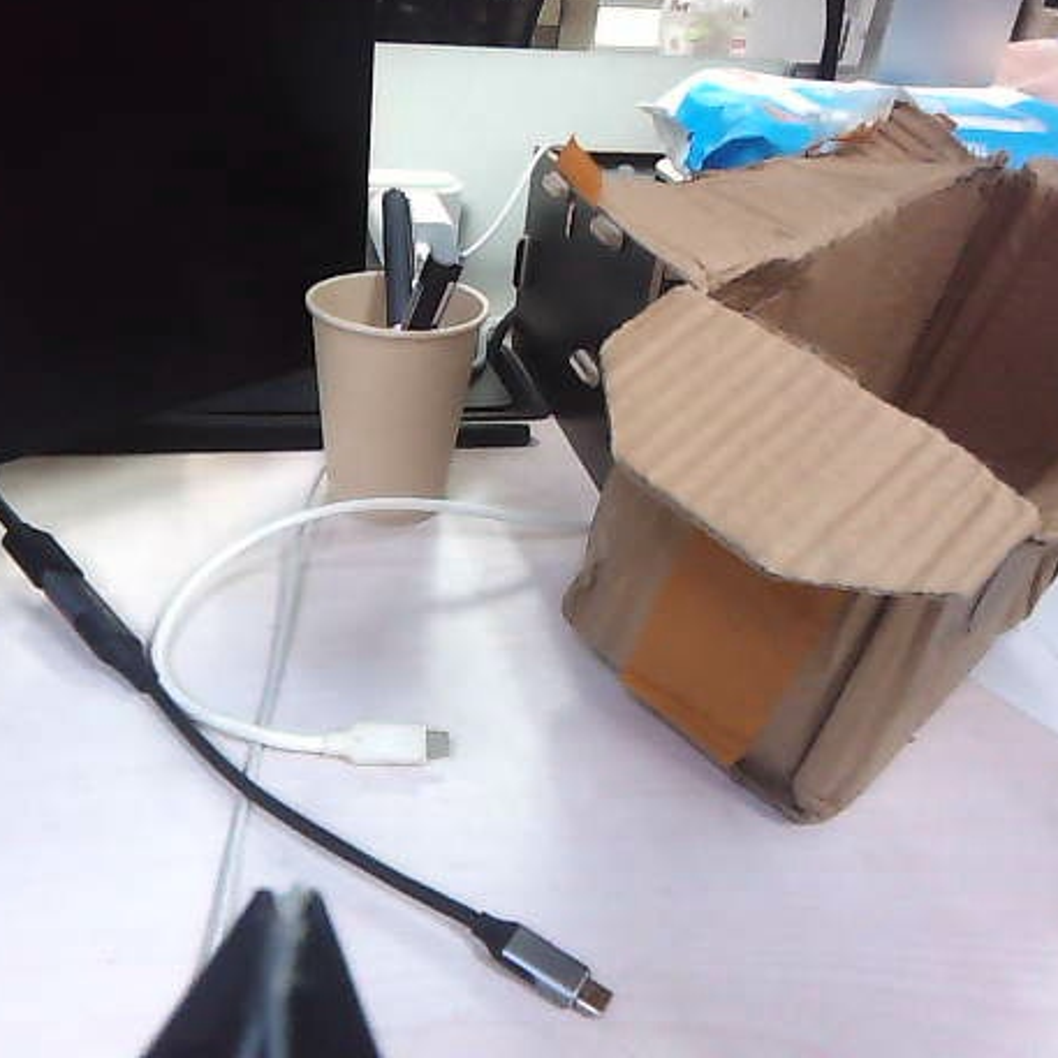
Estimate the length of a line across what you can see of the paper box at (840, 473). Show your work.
Actual size ≈ 23.0 cm
Endpoints: (840, 149), (840, 809)
Size in the image = 809 - 149 = 660 px
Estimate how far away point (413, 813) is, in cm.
31.1
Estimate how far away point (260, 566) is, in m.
0.423
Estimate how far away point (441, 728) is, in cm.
34.4
